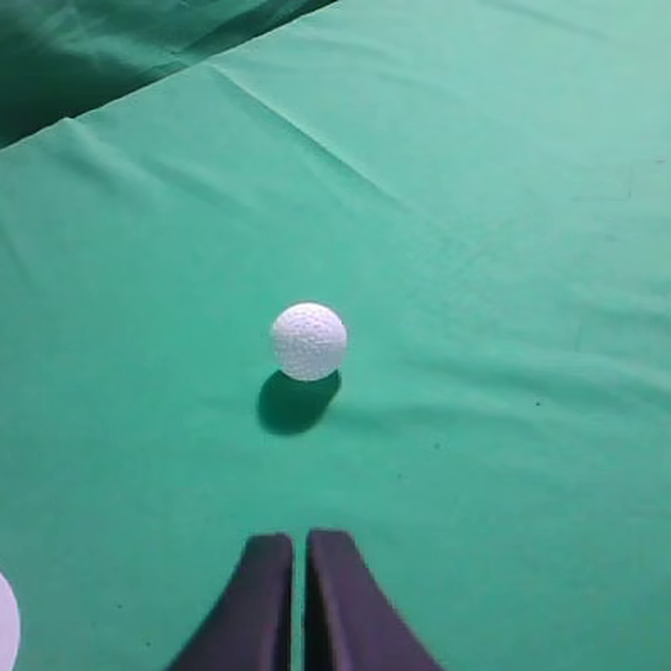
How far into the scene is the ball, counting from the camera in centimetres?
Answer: 37.8
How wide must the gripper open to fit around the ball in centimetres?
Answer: 3.4
